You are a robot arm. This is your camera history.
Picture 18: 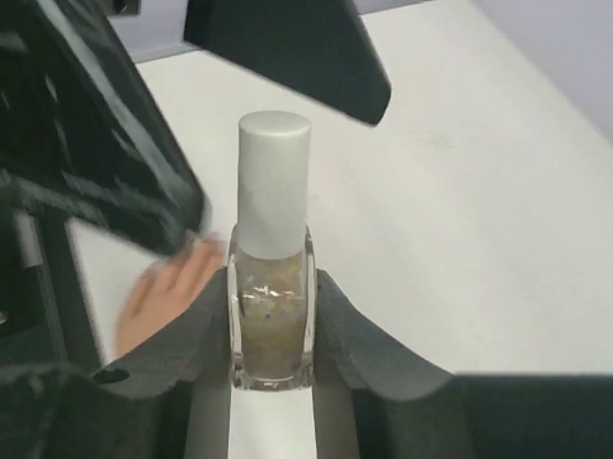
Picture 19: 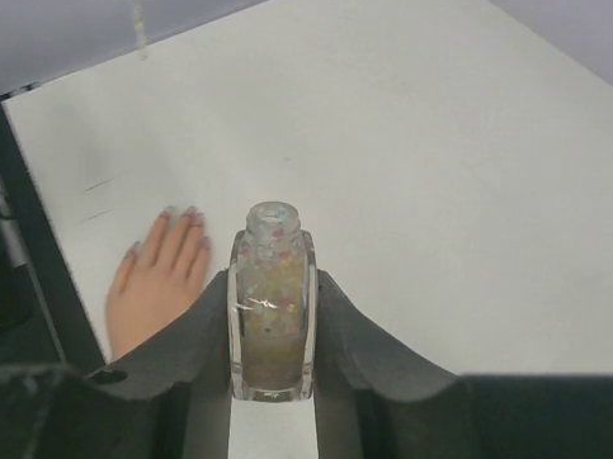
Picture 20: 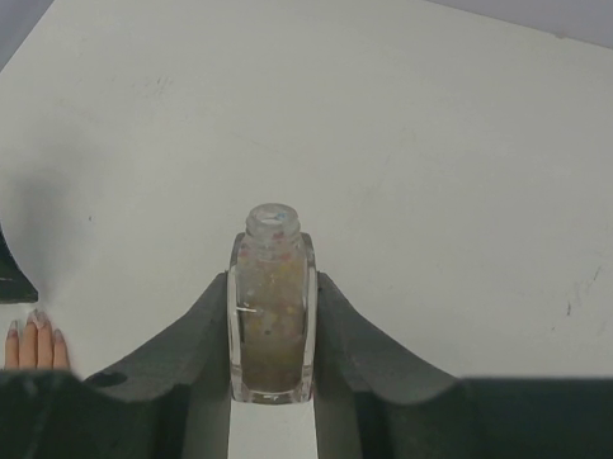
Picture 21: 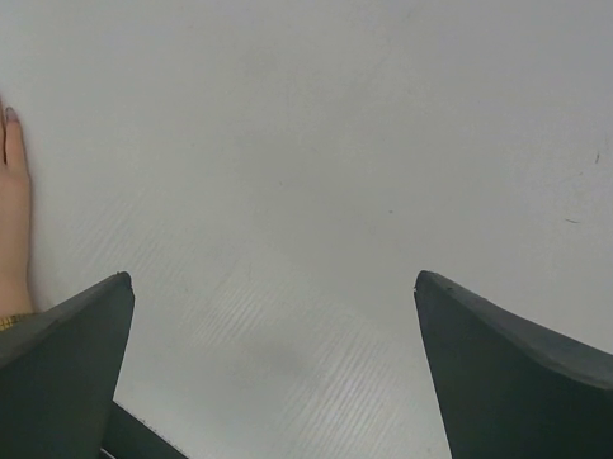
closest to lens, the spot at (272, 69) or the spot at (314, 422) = spot at (314, 422)
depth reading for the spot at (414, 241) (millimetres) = 427
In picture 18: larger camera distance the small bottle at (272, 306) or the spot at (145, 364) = small bottle at (272, 306)
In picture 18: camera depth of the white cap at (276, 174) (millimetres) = 105
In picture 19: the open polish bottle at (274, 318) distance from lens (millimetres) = 112
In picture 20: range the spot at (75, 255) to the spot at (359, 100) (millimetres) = 386
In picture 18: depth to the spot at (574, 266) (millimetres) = 586
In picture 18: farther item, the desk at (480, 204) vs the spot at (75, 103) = desk at (480, 204)
